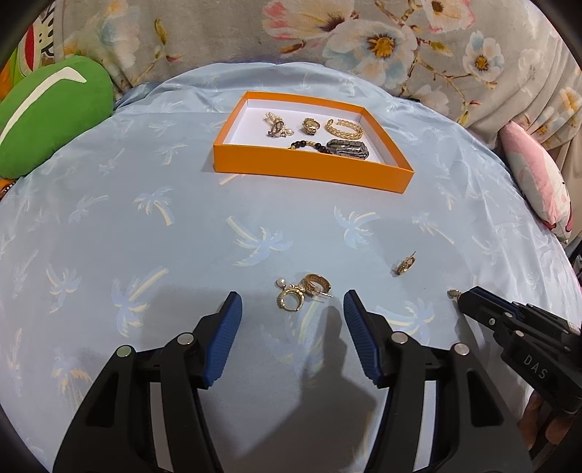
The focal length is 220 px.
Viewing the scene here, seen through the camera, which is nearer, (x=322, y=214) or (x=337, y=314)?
(x=337, y=314)

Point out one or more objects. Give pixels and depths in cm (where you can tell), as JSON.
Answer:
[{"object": "pearl hoop earring", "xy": [291, 297]}, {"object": "palm-print cloth", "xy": [182, 237], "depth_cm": 15.1}]

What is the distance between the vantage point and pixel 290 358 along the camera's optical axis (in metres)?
0.11

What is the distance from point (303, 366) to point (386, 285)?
3.21 inches

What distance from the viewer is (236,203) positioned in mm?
180

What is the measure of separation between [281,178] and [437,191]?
210mm

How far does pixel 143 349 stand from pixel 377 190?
0.24 metres

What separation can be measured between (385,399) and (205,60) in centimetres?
58.3

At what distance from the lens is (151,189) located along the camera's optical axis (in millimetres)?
180

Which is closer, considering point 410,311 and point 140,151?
point 410,311

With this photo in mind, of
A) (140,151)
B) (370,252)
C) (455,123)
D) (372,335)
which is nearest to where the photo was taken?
(372,335)

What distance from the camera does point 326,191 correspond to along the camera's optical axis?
207 millimetres

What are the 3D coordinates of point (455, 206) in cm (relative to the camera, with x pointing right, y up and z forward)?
(22.0, 4.0, 23.8)

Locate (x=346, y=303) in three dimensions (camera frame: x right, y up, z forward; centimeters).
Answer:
(3.0, -3.7, 11.7)

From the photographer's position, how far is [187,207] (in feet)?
0.56

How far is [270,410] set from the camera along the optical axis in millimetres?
87

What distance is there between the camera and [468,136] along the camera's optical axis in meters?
0.44

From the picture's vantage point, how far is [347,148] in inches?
9.86
